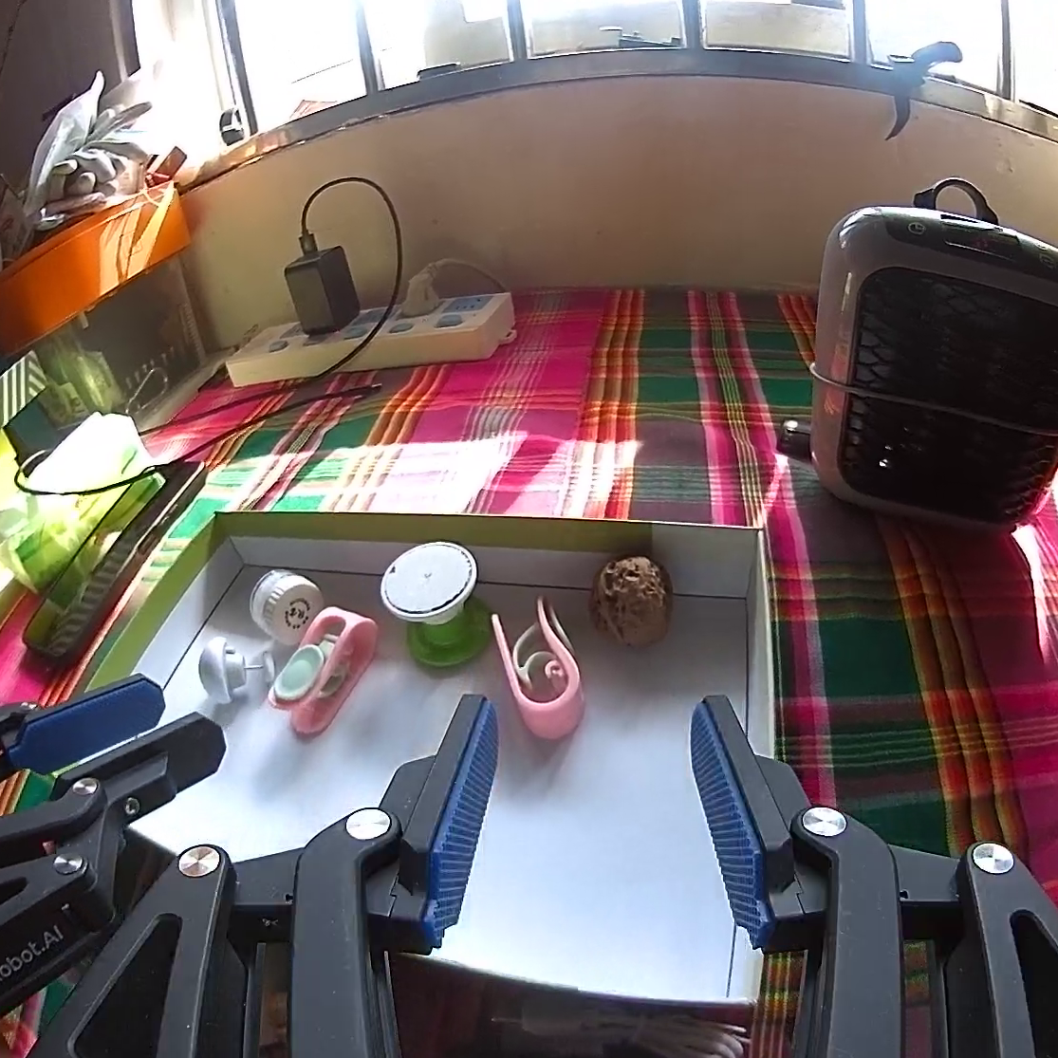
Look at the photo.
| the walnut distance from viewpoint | 18.5 cm |
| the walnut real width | 2.6 cm |
